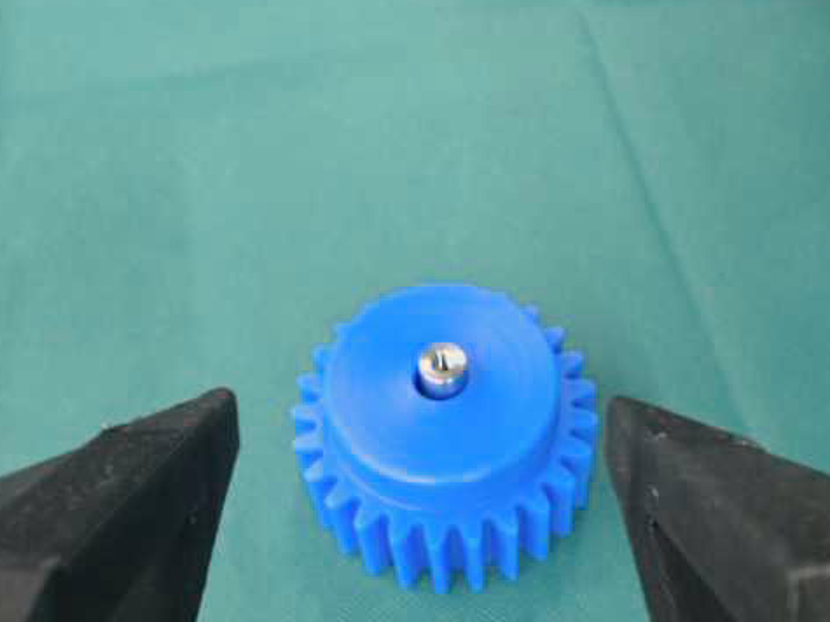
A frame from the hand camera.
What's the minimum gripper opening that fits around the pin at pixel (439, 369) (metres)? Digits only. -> 0.013
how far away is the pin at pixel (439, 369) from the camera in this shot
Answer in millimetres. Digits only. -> 277
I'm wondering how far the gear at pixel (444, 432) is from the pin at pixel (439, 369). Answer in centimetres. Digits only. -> 1.6
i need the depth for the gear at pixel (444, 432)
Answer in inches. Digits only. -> 10.8
